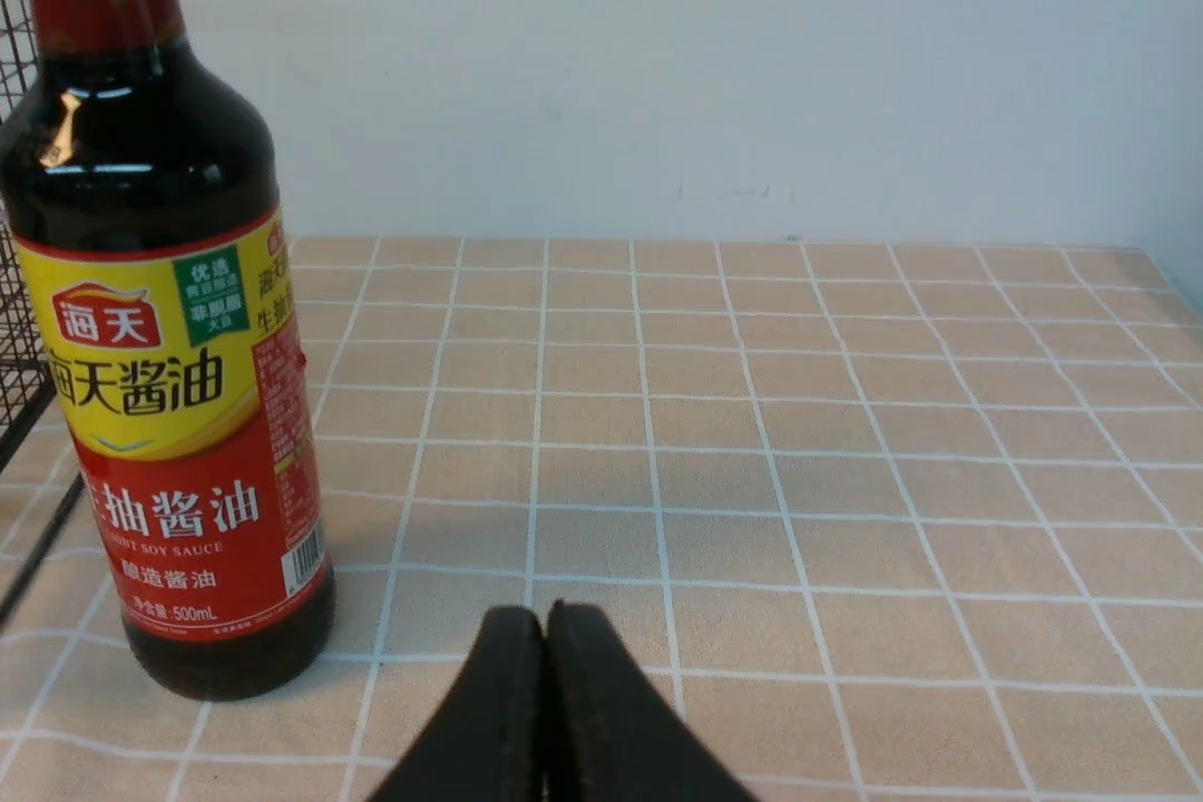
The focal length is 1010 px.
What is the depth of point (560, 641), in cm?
10.4
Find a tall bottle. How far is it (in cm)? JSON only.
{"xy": [136, 176], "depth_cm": 20.4}
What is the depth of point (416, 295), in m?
0.515
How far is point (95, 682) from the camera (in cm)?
30.9
